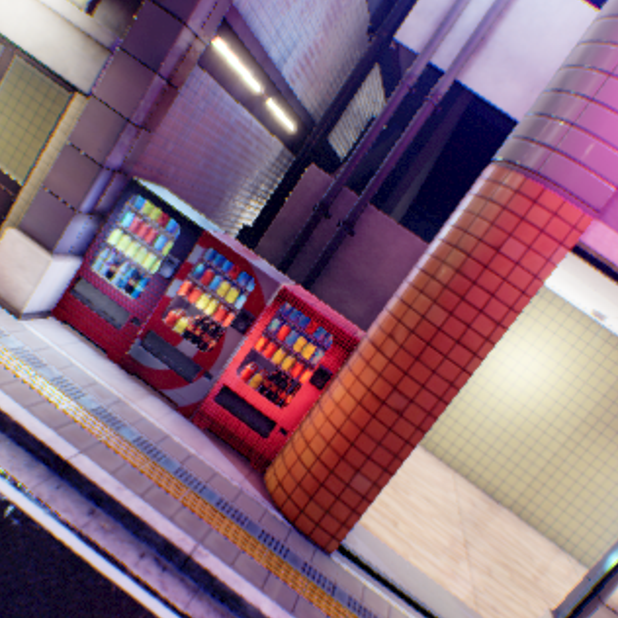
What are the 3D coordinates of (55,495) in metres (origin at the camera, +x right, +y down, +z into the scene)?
(-2.19, 1.62, 5.26)

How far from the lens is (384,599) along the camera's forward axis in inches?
265

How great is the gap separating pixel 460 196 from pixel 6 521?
542 inches

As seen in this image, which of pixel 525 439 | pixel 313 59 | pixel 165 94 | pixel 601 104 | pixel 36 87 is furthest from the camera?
pixel 525 439

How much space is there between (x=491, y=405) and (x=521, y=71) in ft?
22.3

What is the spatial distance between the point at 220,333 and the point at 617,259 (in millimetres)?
4439

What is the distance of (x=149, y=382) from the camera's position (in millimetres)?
7747

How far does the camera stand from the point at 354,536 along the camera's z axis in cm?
770

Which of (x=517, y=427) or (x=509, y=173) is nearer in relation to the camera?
(x=509, y=173)

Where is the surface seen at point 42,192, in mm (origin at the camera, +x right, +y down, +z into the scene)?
(-3072, -1311, 7235)

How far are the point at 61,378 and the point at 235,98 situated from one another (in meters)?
4.88

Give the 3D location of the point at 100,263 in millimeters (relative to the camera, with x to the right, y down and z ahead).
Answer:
(-2653, -557, 7956)

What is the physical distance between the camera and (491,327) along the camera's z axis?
6411mm

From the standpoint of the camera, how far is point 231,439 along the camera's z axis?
7.62 meters

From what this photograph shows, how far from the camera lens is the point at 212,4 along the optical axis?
23.1ft

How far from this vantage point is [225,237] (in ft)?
26.2

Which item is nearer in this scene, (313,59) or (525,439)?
(313,59)

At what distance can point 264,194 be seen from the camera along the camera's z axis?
1370cm

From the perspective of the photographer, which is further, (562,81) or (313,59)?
(313,59)

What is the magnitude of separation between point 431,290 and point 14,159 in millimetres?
7728

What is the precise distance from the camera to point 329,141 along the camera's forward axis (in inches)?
621

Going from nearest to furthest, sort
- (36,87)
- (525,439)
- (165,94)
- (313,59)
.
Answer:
1. (165,94)
2. (36,87)
3. (313,59)
4. (525,439)

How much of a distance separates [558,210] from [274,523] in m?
4.39
